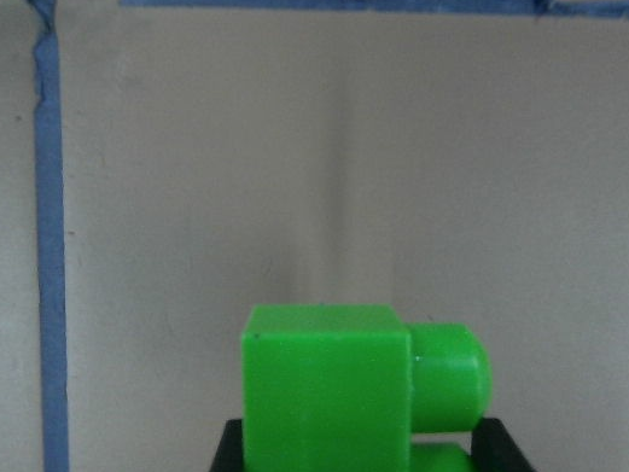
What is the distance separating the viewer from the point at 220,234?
21.3 centimetres

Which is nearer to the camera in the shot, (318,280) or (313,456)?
(313,456)

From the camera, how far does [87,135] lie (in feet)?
0.69

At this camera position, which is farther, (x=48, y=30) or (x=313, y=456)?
(x=48, y=30)

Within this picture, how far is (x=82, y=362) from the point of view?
0.718 feet

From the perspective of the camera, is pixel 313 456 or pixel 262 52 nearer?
pixel 313 456

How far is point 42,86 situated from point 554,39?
0.19m

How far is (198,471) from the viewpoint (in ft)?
0.73

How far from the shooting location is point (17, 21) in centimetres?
20.6

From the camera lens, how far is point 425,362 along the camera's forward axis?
0.13 metres

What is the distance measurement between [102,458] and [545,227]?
0.19m

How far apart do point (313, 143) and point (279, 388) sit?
0.11 m

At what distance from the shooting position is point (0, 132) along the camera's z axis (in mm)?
211

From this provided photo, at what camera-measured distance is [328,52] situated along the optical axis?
0.20 m

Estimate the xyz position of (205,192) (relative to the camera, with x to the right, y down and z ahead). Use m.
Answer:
(-0.041, -0.016, 0.211)

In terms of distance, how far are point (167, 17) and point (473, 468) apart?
0.586 ft

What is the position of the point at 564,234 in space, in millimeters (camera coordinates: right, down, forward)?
(94, 0, 210)

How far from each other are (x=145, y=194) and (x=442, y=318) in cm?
12.2

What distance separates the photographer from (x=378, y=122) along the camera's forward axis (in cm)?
20.7

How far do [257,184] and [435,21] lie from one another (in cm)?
8.7

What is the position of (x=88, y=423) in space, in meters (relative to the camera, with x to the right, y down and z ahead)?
(-0.089, 0.074, 0.221)
